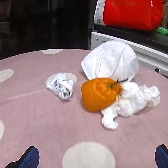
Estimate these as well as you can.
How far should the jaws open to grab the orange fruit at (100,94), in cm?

I'd estimate 7.0 cm.

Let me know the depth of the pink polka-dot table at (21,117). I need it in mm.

Estimated at 235 mm.

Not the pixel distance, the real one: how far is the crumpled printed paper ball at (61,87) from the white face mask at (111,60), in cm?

About 11.1 cm.

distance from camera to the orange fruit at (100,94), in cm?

It's roughly 22.4 cm from the lens.

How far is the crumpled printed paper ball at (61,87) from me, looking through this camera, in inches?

Its depth is about 10.5 in.

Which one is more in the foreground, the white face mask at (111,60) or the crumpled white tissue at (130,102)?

The crumpled white tissue, it seems.

